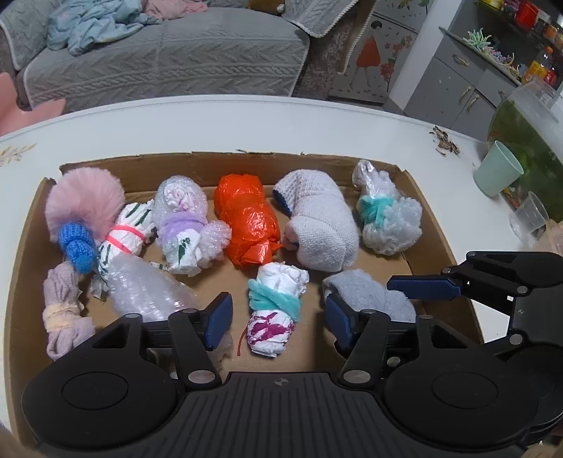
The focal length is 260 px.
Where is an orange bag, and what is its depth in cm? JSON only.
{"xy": [241, 204], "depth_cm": 17.7}
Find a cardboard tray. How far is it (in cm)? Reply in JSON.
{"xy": [309, 350], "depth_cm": 16.5}
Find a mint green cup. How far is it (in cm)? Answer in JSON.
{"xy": [495, 162], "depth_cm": 29.8}
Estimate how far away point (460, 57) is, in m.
0.751
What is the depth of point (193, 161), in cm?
18.2
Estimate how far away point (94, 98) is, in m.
0.673
